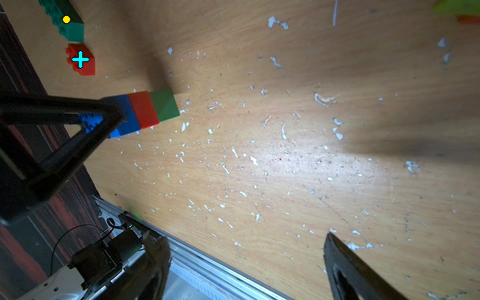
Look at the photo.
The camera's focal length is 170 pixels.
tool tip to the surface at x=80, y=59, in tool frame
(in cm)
25.2 centimetres to the left, 8.8 centimetres up and 22.3 centimetres forward to reach the surface at x=80, y=59.

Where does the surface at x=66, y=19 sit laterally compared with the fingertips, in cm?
It's 25.4 centimetres to the left.

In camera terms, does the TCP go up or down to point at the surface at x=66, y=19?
Up, in the camera frame.

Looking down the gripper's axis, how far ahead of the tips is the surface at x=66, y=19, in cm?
22.4 centimetres from the fingertips.

